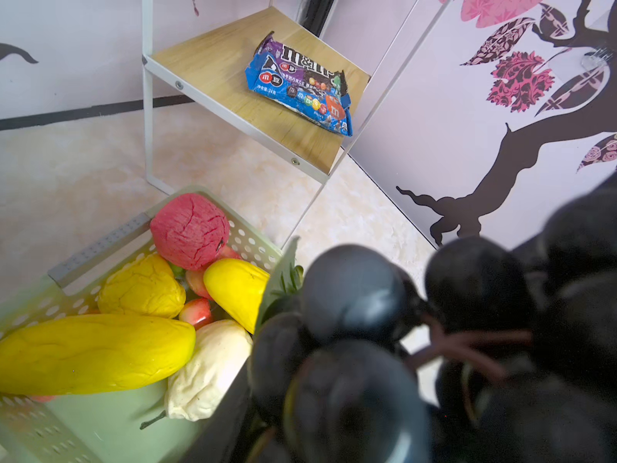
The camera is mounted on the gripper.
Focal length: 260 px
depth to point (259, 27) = 0.35 m
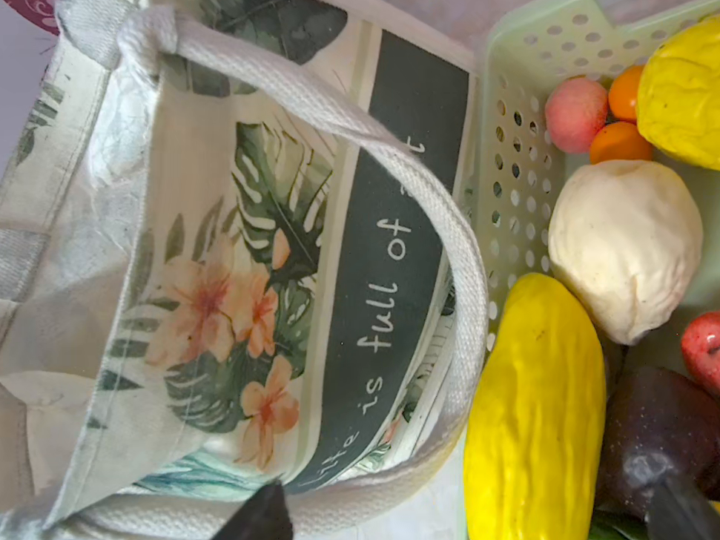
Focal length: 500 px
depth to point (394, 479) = 0.20 m
